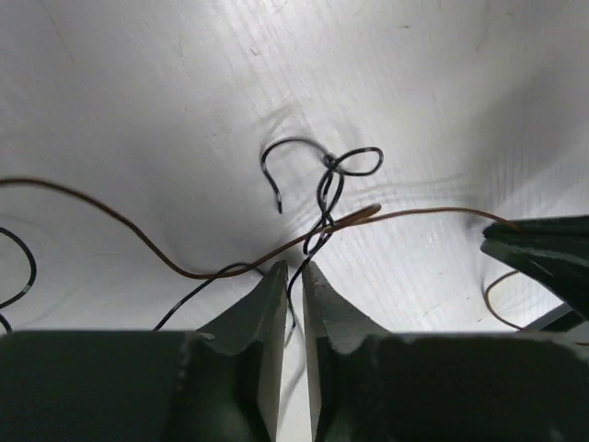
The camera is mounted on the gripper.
Say how far the spot at [268, 183] is from the spot at [447, 291]. Use cm. about 12.6 centimetres
Where along the depth axis is the spot at [268, 183], counting from the camera (cm)? about 12.7 centimetres
Which of these is closer to the viewer: the spot at [93, 157] or the spot at [494, 132]? the spot at [93, 157]
Which is at less depth: the spot at [447, 291] or the spot at [259, 60]? the spot at [259, 60]
If I'm looking through this camera, how far away is the spot at [204, 86] (cm)? about 10.4 centimetres
